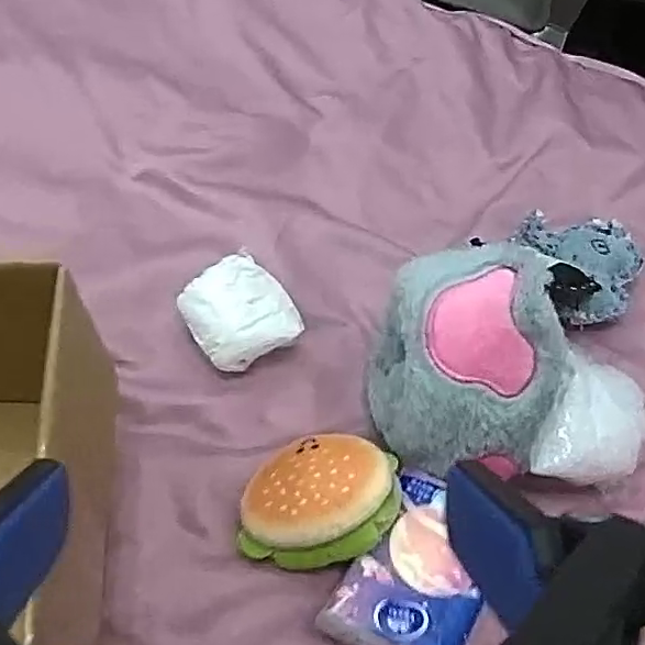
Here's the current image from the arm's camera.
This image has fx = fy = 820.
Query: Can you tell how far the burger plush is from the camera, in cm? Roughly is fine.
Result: 28
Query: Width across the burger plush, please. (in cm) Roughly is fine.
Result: 6
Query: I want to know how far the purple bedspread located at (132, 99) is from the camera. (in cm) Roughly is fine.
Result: 44
